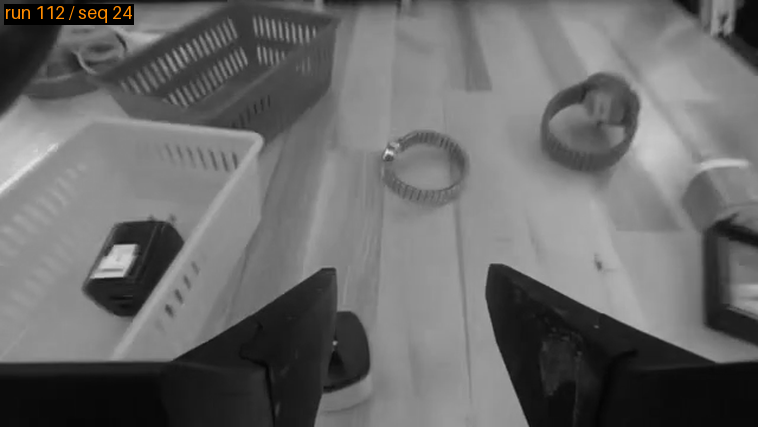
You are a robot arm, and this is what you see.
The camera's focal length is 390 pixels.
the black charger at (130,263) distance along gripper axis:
0.063 m
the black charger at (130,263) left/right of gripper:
left
